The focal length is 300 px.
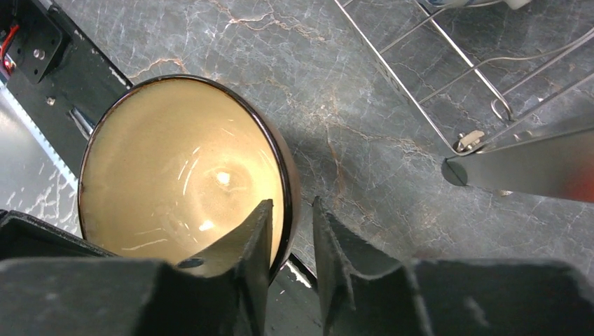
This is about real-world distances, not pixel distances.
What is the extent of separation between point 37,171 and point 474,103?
1.434 ft

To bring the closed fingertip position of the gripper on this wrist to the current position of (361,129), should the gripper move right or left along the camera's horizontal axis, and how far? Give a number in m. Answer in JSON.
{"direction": "right", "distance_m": 0.051}

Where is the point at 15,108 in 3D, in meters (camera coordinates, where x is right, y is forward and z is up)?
(-0.331, 0.355, 0.072)

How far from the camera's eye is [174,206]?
19.8cm

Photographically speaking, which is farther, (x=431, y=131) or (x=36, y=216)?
(x=36, y=216)

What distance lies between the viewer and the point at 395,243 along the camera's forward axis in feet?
0.71

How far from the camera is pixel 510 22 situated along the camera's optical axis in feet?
0.64

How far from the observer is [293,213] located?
0.436 ft

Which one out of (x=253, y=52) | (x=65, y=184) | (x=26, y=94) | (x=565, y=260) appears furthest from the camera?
(x=26, y=94)

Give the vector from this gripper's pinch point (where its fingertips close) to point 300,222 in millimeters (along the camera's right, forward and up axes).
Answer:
(5, 90, -25)

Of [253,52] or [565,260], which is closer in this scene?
[565,260]

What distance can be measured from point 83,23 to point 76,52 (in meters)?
0.03

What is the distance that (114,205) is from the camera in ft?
0.58

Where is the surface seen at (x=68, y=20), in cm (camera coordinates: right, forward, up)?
(-25.1, 33.1, 16.4)

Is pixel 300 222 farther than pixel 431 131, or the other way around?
pixel 300 222

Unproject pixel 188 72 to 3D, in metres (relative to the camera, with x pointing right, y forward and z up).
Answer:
(-0.098, 0.277, 0.089)

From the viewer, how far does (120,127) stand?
165mm

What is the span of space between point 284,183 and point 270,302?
0.498ft

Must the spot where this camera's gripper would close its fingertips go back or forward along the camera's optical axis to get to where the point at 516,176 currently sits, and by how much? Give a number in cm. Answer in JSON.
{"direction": "back", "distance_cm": 4.4}

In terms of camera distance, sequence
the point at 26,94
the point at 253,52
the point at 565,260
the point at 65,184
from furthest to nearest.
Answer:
the point at 26,94 > the point at 65,184 > the point at 253,52 > the point at 565,260

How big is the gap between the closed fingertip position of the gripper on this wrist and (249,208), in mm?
52

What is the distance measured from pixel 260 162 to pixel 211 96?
48 millimetres

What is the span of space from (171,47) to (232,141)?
16.2 cm

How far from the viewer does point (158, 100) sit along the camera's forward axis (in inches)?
6.20

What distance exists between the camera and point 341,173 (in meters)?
0.23

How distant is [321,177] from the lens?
9.22 inches

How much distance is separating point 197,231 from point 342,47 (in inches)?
6.69
